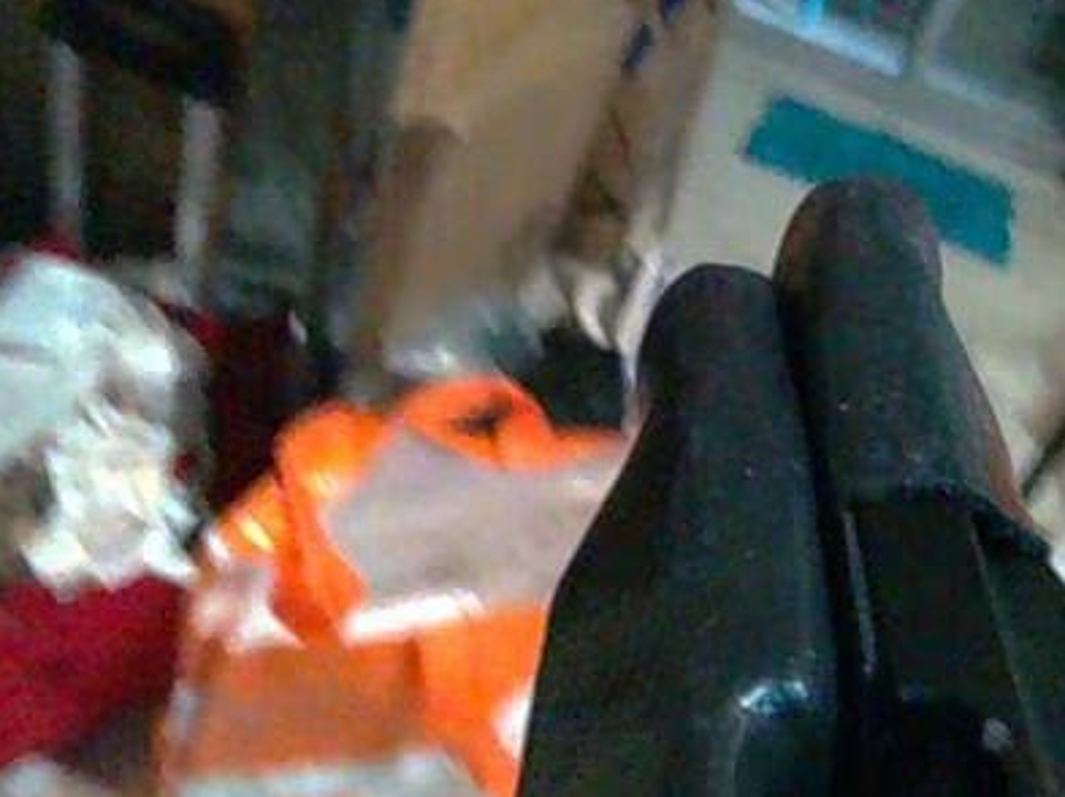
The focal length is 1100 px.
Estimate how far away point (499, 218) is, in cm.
109.3
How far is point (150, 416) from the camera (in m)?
0.852
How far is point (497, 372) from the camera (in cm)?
101.4
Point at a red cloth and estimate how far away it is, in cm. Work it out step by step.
Pixel: (9, 676)
Edges: (5, 591), (10, 759)
Size in pixels = sqrt((10 - 5)**2 + (759 - 591)**2) = 168 px
Physical size ~ 11.9 cm
Depth = focal length * physical size / size in pixels = 1100 * 11.9 / 168 = 77.9 cm
